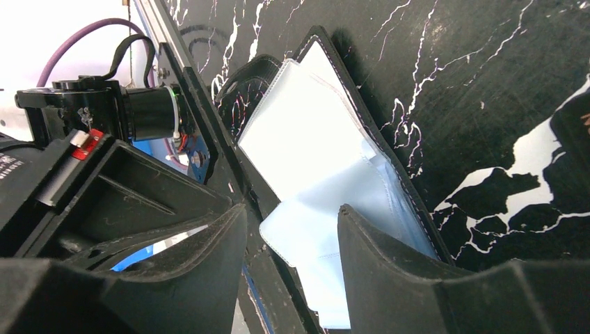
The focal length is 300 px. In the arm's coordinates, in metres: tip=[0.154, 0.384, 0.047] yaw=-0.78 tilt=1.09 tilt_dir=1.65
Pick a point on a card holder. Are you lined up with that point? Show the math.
Card holder: pixel (306, 139)
Spot straight below the gripper: (321, 200)
Error right in the image ≈ -0.013 m
Error up in the image ≈ 0.031 m
Image right, in the arm's axes = (cos(yaw), sin(yaw)) = (cos(-0.78), sin(-0.78)) = (0.711, -0.703)
Image up, in the arm's axes = (-sin(yaw), cos(yaw)) = (0.703, 0.711)
Move = error right × image right + error up × image up = -0.013 × (0.711, -0.703) + 0.031 × (0.703, 0.711) = (0.013, 0.031) m
New position = tip + move = (0.154, 0.384) + (0.013, 0.031) = (0.167, 0.415) m
Distance to move = √(0.013² + 0.031²) = 0.034 m
Lined up (within 0.02 m)? 0.034 ≥ 0.02, so no
